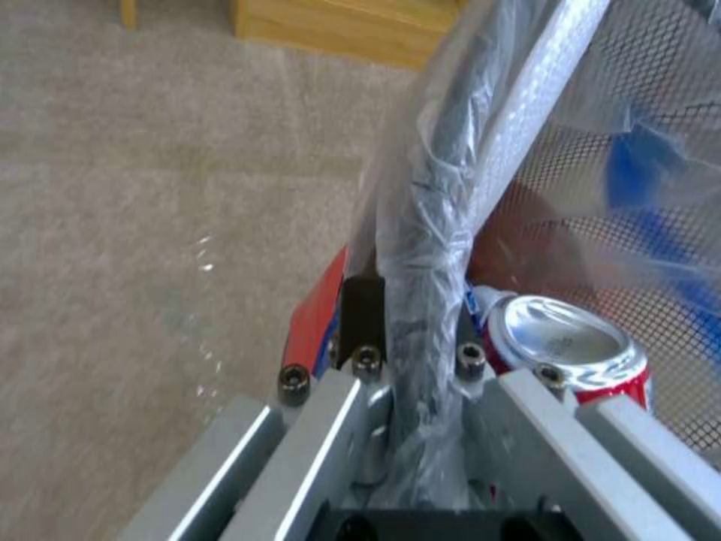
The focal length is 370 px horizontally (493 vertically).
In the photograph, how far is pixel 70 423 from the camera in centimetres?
37.9

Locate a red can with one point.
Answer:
[571,346]

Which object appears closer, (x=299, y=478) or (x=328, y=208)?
(x=299, y=478)

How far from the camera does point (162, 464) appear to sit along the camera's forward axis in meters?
0.392

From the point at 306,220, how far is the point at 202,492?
1.744 feet

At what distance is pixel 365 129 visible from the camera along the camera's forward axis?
0.733m

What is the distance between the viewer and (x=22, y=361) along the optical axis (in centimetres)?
38.6

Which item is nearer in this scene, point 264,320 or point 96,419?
point 96,419

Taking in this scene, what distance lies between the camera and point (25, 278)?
0.417 m

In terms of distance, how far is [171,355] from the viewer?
17.27 inches

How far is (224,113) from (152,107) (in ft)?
0.356

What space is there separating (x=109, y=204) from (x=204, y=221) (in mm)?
119

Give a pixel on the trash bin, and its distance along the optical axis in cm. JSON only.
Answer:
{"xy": [432, 226], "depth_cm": 11.3}

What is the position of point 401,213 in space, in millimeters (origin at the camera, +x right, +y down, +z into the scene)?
(14, -13, 119)

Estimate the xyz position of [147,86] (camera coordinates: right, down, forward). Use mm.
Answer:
(-333, -215, 572)

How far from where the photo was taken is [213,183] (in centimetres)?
55.6

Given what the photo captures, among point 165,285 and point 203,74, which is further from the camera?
point 203,74

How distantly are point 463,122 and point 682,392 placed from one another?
0.184m

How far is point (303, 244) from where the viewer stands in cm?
56.7
